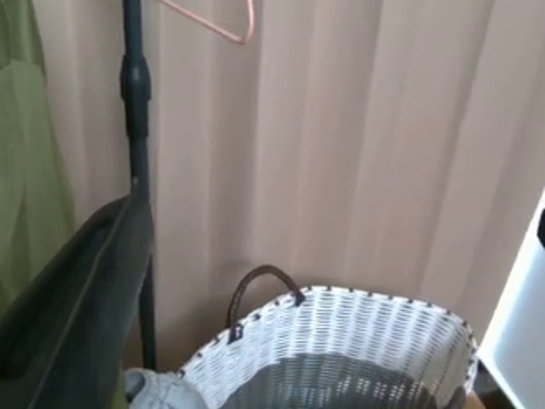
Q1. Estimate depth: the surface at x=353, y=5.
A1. Roughly 82.5 cm from the viewpoint.

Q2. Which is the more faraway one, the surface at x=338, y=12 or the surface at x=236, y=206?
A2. It's the surface at x=236, y=206.

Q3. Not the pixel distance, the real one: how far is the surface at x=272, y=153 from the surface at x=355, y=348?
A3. Somewhere around 39.2 cm.

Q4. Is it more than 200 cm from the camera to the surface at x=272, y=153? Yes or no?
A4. no

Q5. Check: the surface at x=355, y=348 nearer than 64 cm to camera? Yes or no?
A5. no

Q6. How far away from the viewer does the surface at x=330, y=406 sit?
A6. About 102.6 cm.

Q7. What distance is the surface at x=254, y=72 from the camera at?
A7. Depth: 84.7 cm.

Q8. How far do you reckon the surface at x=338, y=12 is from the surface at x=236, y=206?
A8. It comes to 36.6 cm.

